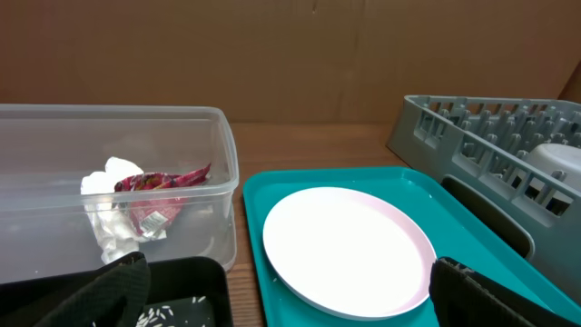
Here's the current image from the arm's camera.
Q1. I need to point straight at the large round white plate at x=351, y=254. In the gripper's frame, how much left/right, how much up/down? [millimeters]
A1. 66 mm right and 157 mm down.

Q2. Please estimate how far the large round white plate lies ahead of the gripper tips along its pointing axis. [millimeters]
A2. 174 mm.

